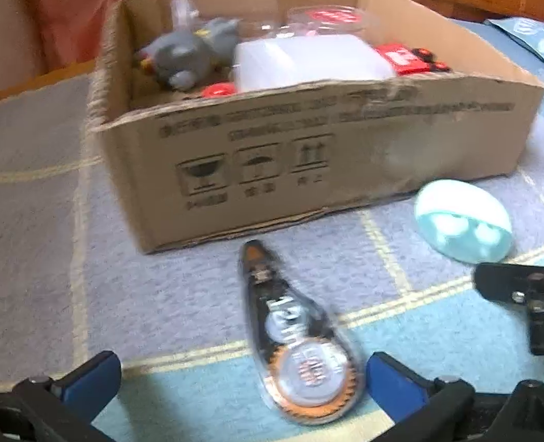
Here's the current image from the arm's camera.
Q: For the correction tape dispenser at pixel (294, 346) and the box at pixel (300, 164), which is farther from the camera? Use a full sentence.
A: Between the correction tape dispenser at pixel (294, 346) and the box at pixel (300, 164), the object deeper in the scene is the box.
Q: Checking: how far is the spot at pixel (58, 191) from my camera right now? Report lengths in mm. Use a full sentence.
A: From the viewpoint of this photo, the spot at pixel (58, 191) is 215mm away.
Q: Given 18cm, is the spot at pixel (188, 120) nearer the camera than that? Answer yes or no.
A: yes
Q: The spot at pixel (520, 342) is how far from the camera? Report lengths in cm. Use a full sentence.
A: Relative to the camera, the spot at pixel (520, 342) sits at a depth of 15.6cm.
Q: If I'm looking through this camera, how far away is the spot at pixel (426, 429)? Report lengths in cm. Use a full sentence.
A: From where the picture was taken, the spot at pixel (426, 429) is about 6.7cm away.
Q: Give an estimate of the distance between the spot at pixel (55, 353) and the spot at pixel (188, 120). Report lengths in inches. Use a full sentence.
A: The Euclidean distance from the spot at pixel (55, 353) to the spot at pixel (188, 120) measures 4.6in.
